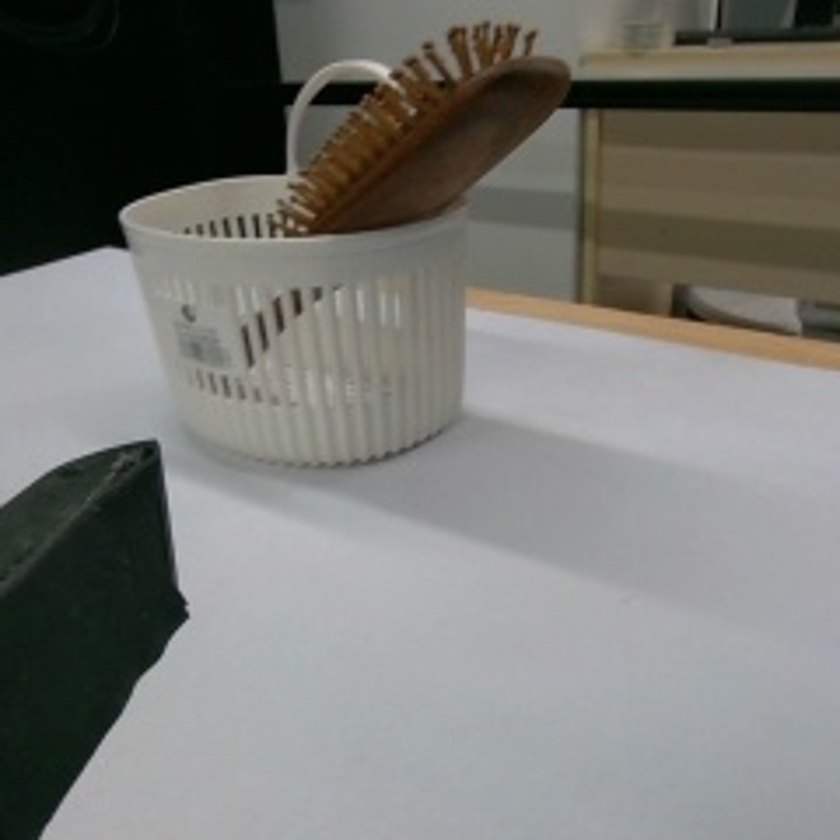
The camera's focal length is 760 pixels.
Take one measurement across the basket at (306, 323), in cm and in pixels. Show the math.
True size ≈ 13.2 cm
Edge pixels: (152, 320), (463, 320)
Apparent size = 463 - 152 = 311 px
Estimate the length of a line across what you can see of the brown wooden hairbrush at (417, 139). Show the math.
True size ≈ 4.7 cm
Edge pixels: (375, 92), (464, 191)
Apparent size = √((464 - 375)² + (191 - 92)²) = 133 px
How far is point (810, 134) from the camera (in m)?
1.26
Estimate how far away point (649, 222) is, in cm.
147.0
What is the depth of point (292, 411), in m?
0.31
